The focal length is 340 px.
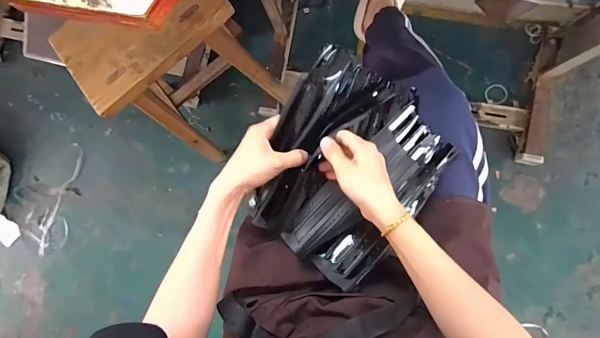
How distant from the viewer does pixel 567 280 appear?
3.188ft

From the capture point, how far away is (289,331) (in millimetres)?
411

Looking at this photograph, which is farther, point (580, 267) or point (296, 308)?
point (580, 267)

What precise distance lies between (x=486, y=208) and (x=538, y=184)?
2.075 feet

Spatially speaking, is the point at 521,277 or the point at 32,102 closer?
the point at 521,277

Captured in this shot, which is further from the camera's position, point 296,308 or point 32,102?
point 32,102

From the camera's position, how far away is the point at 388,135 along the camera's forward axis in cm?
47.2

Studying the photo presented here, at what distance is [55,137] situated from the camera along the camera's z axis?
1.174 meters

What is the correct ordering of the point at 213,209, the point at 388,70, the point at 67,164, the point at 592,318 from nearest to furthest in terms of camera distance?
the point at 213,209, the point at 388,70, the point at 592,318, the point at 67,164

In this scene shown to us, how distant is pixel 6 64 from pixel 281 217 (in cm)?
128.2

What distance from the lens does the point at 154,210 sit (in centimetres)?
114.9

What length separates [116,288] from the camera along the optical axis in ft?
3.806

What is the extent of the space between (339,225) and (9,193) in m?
1.285

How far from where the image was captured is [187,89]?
0.945 m

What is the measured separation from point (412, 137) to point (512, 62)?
79.8 cm

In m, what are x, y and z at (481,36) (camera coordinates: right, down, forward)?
(0.553, -0.403, 1.050)

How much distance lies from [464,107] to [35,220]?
1.350 m

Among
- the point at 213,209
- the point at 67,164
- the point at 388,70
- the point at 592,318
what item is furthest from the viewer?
the point at 67,164

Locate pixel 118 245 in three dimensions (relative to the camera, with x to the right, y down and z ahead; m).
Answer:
(-0.606, 0.254, 1.150)

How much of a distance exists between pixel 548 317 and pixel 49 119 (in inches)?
65.88

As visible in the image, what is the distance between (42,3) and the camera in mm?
379

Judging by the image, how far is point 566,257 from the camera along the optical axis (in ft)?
3.192

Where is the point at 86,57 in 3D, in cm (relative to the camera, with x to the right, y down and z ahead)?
(-40.0, -20.9, 64.6)
